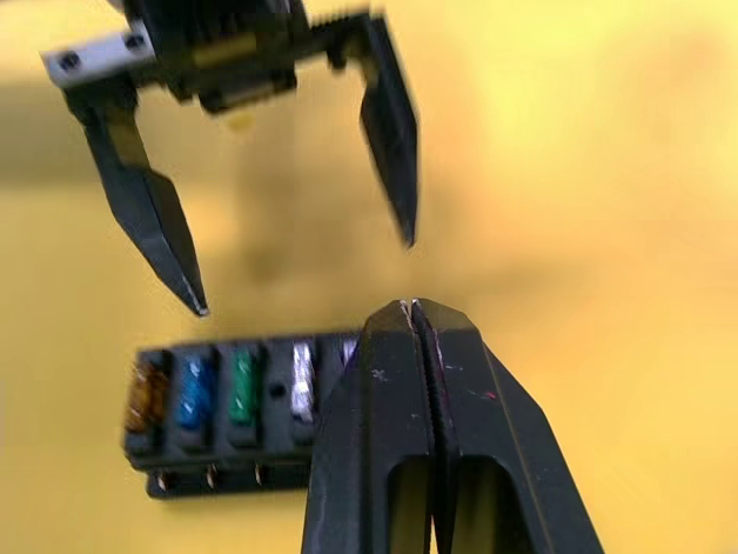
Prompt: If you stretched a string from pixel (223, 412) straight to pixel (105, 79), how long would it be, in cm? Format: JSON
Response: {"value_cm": 11.1}

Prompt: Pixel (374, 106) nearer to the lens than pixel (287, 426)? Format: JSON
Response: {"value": false}

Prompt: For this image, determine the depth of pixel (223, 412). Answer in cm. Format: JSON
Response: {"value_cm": 13.9}

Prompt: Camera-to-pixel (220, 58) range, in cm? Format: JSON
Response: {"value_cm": 15.3}

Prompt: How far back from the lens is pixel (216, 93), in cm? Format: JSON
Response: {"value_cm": 17.8}

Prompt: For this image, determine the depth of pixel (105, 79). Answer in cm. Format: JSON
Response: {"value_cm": 14.3}

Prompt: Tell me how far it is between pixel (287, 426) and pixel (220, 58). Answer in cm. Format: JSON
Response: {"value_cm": 12.2}

